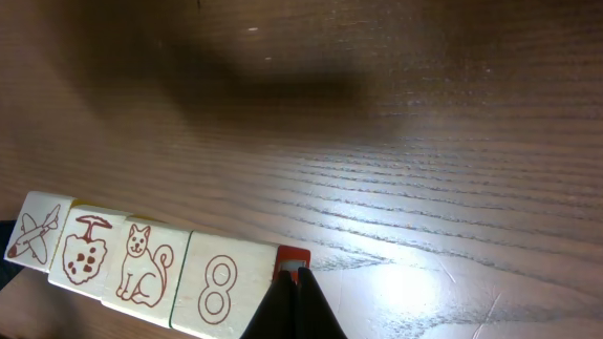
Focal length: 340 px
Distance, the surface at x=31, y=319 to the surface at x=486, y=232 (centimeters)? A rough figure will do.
Looks like 46 cm.
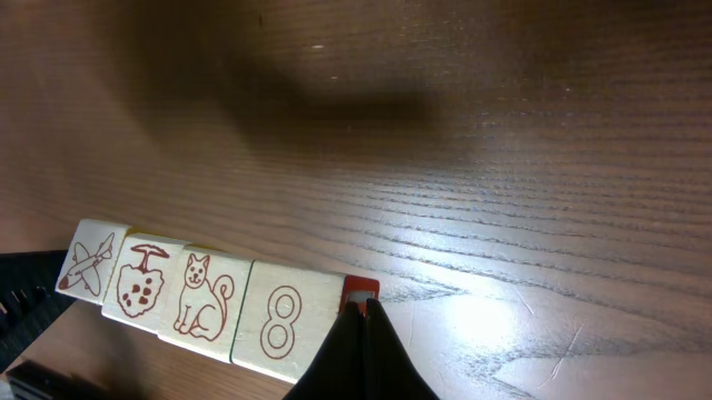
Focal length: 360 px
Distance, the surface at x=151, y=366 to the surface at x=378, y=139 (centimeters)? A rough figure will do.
Looks like 31 cm.
